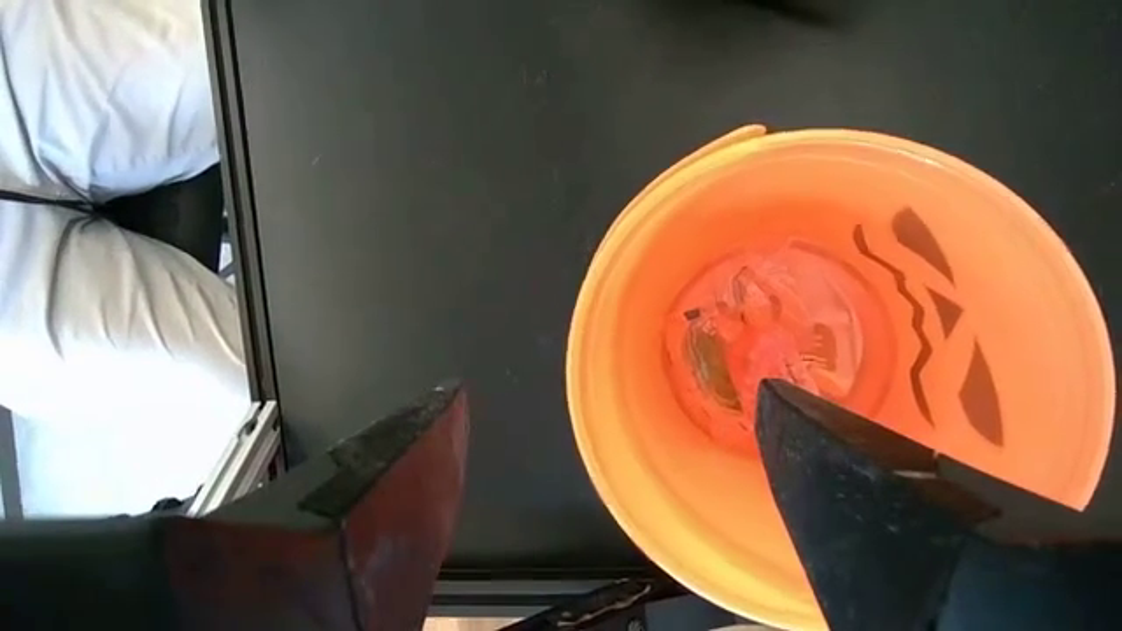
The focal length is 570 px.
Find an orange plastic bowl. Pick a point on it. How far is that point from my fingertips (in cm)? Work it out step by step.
Where the fingertips would meet: pixel (614, 409), depth ~ 10.9 cm
Orange plastic bowl: pixel (824, 260), depth ~ 26.0 cm
Forward = object depth - fingertip depth = 26.0 - 10.9 = 15.1 cm
Right of the fingertips ~ 11.1 cm
Down from the fingertips ~ -4.2 cm
Distance = sqrt(forward**2 + right**2 + down**2) = sqrt(15.1**2 + 11.1**2 + (-4.2)**2) = 19.2 cm
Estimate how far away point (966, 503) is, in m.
0.061
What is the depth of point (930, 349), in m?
0.225
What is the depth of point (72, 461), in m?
1.207
